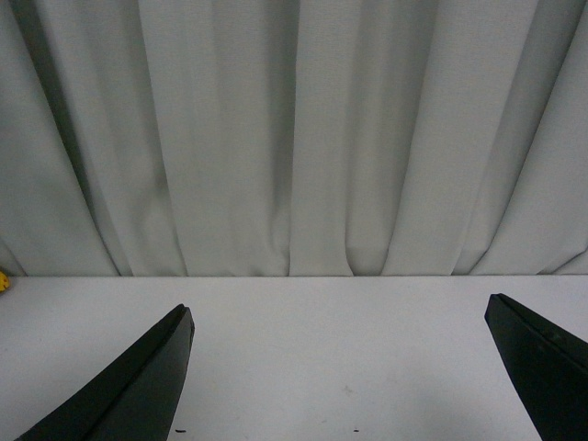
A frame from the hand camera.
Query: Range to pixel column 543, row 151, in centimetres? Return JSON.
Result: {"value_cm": 38.0}
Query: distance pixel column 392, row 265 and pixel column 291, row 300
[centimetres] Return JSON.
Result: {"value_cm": 14.4}
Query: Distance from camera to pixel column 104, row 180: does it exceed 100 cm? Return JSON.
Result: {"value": false}
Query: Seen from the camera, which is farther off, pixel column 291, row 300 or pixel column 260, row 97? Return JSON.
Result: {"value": "pixel column 291, row 300"}
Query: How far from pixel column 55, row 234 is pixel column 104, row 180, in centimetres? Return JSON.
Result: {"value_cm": 13.0}
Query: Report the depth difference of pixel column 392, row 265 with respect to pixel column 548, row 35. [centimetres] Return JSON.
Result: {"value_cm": 16.3}
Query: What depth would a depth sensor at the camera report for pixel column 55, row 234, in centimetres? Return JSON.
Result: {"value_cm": 46.6}
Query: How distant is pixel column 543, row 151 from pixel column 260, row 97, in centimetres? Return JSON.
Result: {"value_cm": 29.9}
